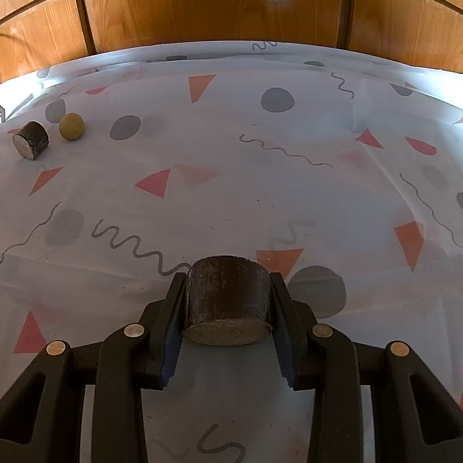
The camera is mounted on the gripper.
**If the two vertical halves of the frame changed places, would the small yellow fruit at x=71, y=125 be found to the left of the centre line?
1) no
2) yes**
1

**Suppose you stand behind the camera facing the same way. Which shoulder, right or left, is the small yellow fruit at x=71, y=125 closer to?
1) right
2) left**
2

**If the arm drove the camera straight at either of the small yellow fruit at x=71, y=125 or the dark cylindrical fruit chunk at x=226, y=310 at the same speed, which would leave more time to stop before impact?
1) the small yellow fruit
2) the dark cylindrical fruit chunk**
1

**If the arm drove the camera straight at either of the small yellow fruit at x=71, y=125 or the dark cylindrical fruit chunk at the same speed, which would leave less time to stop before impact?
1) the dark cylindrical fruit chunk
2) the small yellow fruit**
1

